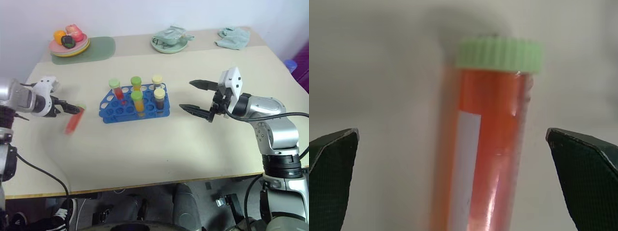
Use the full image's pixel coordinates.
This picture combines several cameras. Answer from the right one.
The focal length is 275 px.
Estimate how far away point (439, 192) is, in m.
0.137
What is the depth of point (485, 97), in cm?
11.4
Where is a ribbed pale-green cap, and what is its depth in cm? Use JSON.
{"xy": [499, 54], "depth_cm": 10.8}
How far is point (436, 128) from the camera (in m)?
0.133
